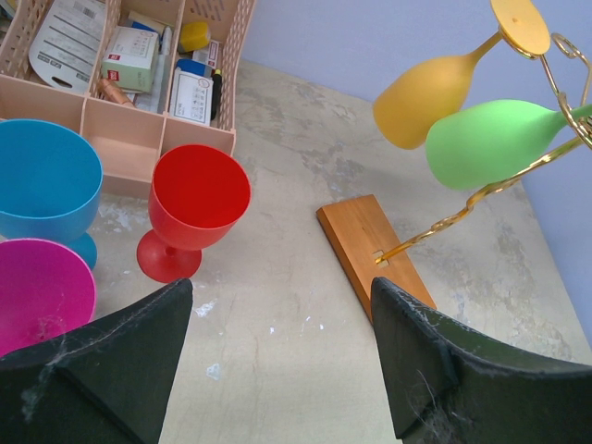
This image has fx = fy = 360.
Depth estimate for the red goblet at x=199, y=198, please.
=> 362 millimeters
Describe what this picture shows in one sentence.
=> A robot gripper reaches over a table holding colourful plastic goblets, some standing and some hanging on a gold rack with a wooden base, beside a pink divided basket of small items.
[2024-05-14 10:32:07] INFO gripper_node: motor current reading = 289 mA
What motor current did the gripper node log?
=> The gripper node logged a motor current of 289 mA.
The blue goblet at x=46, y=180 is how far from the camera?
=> 303 millimeters
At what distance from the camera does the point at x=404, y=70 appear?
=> 701 millimeters
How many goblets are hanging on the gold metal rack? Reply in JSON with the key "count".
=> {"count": 2}
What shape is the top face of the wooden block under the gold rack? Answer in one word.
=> Rectangle
